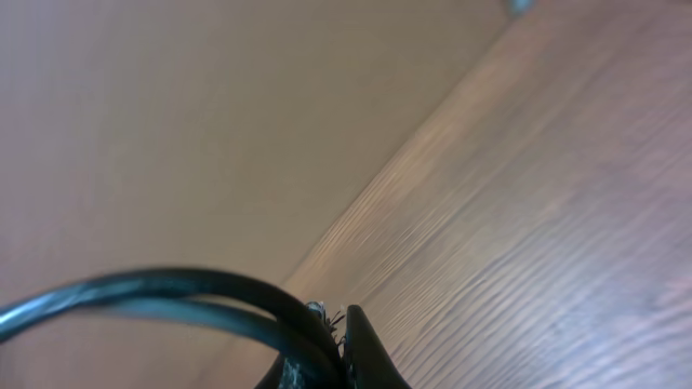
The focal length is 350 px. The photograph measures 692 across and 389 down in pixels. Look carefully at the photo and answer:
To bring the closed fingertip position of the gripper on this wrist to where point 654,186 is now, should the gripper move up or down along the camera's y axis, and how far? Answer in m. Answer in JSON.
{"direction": "up", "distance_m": 0.041}

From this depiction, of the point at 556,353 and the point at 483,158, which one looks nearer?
the point at 556,353

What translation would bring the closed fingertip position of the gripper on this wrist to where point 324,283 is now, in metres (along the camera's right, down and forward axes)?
(-0.031, 0.125, 0.521)

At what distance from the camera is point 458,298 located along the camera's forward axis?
0.434 meters

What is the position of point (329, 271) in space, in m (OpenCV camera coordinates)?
(-0.024, 0.139, 0.617)

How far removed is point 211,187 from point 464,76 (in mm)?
429

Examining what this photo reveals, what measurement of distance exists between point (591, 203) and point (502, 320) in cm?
15.8

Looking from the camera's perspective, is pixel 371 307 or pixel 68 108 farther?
pixel 371 307

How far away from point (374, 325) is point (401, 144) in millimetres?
296

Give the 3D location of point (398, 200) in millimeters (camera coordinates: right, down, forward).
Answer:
(89, 13, 561)

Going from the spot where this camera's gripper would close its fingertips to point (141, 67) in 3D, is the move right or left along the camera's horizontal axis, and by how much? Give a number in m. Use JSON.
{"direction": "left", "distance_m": 0.231}

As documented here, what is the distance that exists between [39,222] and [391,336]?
49.9 cm

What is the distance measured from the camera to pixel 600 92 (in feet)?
1.313

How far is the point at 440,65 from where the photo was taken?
0.537m

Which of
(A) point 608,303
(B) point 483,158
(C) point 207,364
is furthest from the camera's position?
(C) point 207,364

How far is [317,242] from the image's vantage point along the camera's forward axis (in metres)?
0.670

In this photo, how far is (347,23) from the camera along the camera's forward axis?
1.478 ft

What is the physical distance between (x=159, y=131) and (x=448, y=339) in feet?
1.465

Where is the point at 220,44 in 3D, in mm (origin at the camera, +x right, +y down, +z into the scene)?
(-145, -175, 413)

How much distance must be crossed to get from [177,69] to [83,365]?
0.604 metres

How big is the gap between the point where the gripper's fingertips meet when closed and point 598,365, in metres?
0.347

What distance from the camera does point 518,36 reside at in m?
0.507

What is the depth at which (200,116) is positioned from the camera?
17.91 inches

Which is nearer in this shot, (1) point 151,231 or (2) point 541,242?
(2) point 541,242

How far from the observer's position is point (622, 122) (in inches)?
14.70

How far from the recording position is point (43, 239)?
1.573 ft

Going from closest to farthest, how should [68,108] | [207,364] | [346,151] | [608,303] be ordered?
[608,303] → [68,108] → [346,151] → [207,364]
